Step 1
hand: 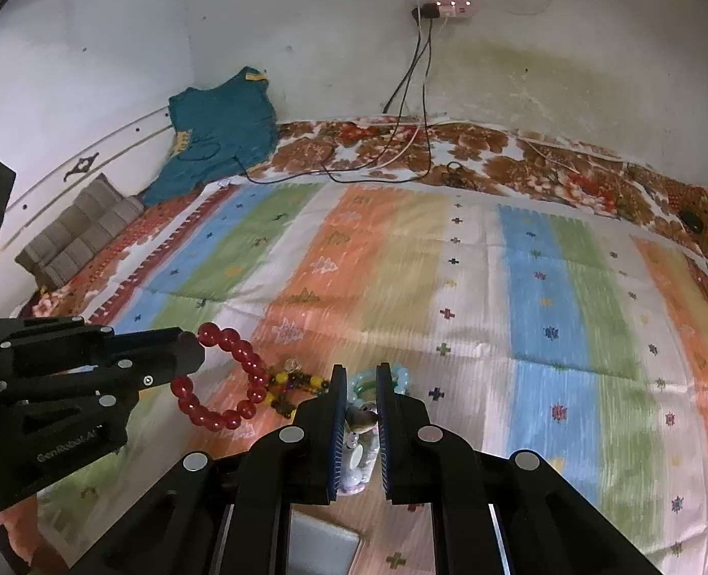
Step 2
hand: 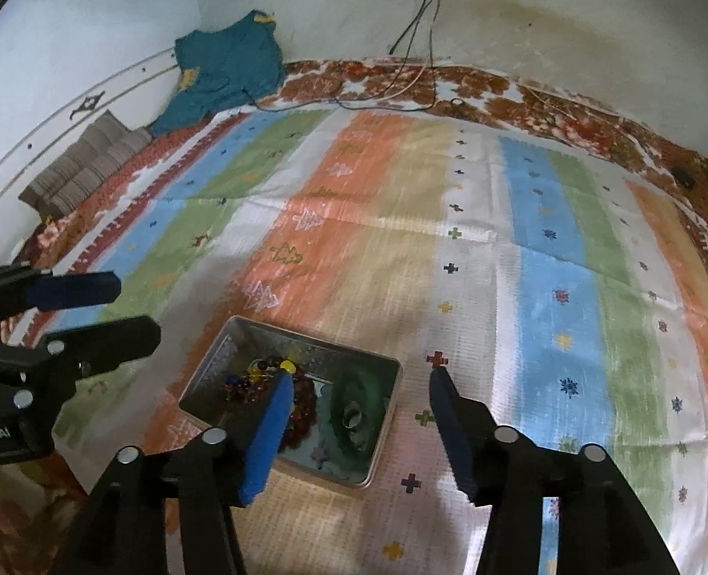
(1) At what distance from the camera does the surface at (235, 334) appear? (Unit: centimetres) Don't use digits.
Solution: twenty-four centimetres
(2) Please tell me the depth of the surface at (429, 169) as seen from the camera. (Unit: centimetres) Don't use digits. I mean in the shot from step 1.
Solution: seventy centimetres
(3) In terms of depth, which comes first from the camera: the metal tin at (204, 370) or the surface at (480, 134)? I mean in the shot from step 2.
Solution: the metal tin at (204, 370)
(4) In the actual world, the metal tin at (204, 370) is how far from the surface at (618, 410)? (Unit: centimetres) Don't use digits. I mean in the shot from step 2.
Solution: thirty-eight centimetres
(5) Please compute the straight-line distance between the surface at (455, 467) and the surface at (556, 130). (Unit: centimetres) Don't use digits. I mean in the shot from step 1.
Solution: one hundred centimetres
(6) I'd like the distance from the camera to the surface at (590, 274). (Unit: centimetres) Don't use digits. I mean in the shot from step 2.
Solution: thirty-two centimetres
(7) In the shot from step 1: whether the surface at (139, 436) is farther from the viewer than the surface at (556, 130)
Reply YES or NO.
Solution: NO
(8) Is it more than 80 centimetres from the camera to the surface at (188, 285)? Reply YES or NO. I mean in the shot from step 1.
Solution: NO
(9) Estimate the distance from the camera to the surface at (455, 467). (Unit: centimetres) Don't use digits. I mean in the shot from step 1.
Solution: six centimetres
